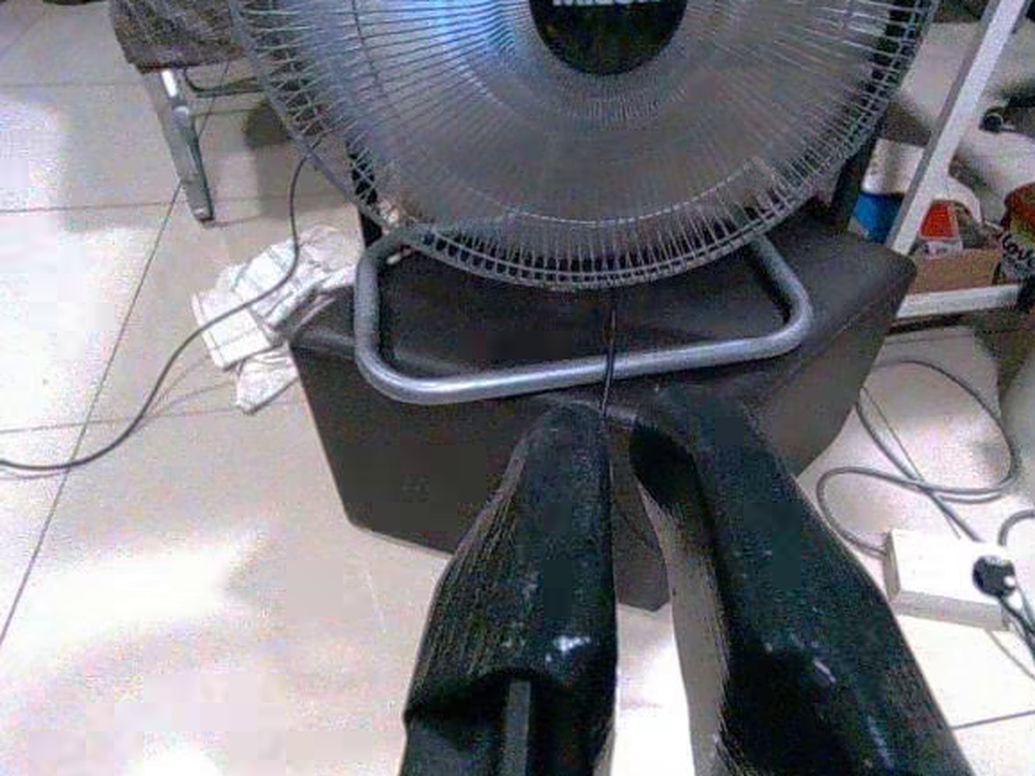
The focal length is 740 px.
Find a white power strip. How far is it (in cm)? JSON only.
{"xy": [926, 569], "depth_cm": 83.5}
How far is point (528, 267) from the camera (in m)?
0.59
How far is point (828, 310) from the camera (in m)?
0.72
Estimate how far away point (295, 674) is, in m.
0.76
